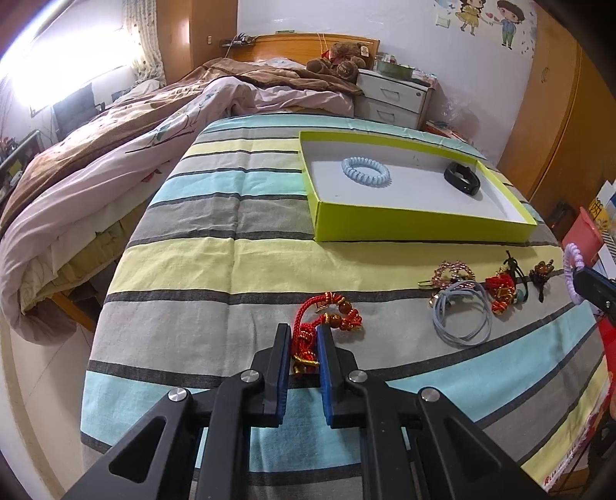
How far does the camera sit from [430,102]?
1112mm

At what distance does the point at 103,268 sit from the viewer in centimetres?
43.5

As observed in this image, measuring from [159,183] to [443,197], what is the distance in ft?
2.06

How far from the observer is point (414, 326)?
0.445 ft

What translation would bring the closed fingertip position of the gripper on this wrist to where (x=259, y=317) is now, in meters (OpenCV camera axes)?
(-0.026, -0.007, 0.002)

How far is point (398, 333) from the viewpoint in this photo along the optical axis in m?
0.13

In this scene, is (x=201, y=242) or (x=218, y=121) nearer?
(x=201, y=242)

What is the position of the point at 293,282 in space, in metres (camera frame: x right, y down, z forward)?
(-0.007, 0.008, 0.149)

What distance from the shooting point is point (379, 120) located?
1.11 metres

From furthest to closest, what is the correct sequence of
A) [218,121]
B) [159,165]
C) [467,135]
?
[467,135] > [159,165] > [218,121]

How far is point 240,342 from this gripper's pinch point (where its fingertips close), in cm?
3.7

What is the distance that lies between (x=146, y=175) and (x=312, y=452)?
63.0 cm

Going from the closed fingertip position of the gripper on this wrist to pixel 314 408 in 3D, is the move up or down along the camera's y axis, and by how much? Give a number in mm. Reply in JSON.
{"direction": "down", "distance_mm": 34}

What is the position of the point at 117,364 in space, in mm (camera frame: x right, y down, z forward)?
(-111, 56, 99)

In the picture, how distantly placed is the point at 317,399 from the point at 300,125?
0.38 m

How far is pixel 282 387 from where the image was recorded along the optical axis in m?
0.08

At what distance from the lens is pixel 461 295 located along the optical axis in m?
0.14

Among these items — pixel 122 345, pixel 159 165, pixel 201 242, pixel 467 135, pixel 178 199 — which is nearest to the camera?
pixel 122 345

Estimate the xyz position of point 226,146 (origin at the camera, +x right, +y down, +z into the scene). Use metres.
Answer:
(-0.105, -0.162, 0.271)

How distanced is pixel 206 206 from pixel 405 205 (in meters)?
0.18

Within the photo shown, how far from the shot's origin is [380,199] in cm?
21.0

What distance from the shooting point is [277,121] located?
0.34m

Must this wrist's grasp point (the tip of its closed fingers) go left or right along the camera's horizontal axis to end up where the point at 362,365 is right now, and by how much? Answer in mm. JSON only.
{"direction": "right", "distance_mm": 31}

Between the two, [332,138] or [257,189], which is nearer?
[257,189]

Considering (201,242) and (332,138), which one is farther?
(332,138)

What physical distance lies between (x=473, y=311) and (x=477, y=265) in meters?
0.06

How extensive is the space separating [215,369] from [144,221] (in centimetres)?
15.2
